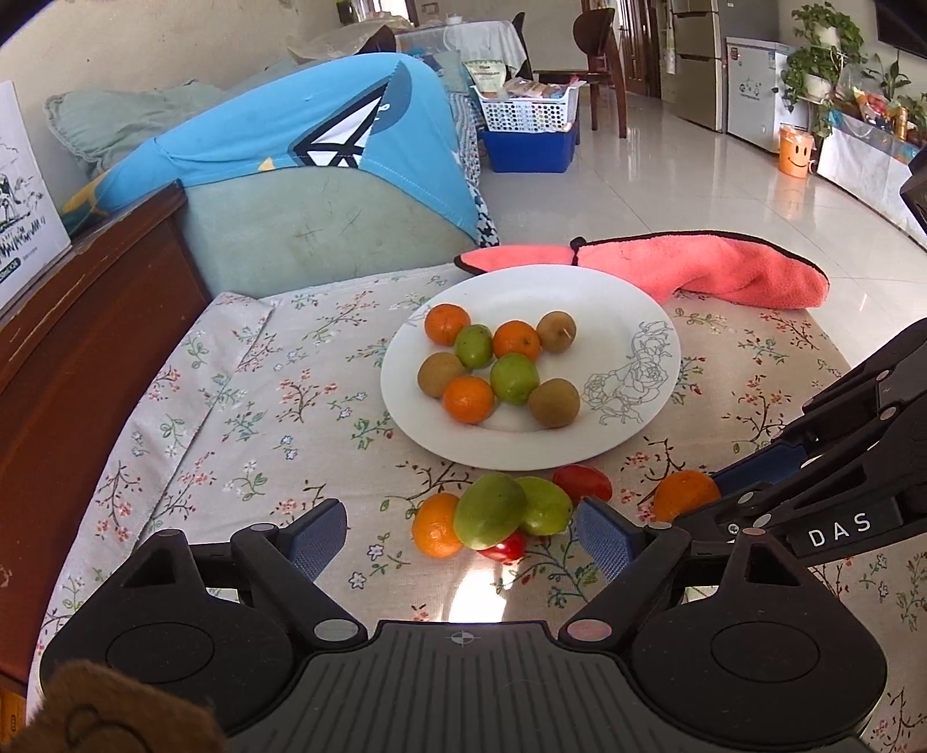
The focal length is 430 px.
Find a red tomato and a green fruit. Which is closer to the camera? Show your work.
Red tomato: pixel (580, 482), depth ≈ 20.6 cm
Green fruit: pixel (491, 508), depth ≈ 17.7 cm
Comparison: 17.7 < 20.6
Closer: green fruit
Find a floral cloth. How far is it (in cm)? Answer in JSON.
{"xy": [265, 416], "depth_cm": 31.1}
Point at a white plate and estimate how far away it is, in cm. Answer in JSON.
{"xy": [623, 359], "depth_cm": 27.6}
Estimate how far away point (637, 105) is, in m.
3.024
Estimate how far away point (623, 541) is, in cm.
10.3
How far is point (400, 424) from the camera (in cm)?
26.3
